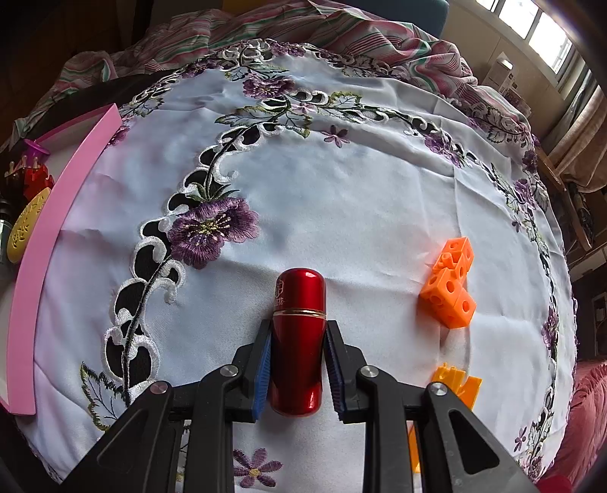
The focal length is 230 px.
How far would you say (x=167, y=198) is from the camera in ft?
0.477

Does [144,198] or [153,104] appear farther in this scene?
[153,104]

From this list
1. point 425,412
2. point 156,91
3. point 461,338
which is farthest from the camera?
point 156,91

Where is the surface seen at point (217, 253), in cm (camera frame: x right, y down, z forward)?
(-4.8, -0.7, 13.4)

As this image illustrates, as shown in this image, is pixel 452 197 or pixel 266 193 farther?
pixel 452 197

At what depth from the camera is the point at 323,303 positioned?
0.369ft

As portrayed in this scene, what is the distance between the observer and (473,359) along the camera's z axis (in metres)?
0.129

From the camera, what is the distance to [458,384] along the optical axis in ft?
0.317

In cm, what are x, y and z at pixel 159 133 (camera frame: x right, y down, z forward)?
(-13.6, -12.8, 17.1)

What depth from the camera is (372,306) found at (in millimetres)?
136

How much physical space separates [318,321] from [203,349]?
0.063 meters

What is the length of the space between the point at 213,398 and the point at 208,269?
0.083 meters

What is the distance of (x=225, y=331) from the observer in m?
0.118

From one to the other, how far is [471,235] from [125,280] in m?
0.283

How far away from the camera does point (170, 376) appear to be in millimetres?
102

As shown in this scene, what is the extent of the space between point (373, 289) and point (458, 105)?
15.44 inches

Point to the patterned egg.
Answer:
(27, 226)

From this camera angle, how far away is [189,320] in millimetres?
117
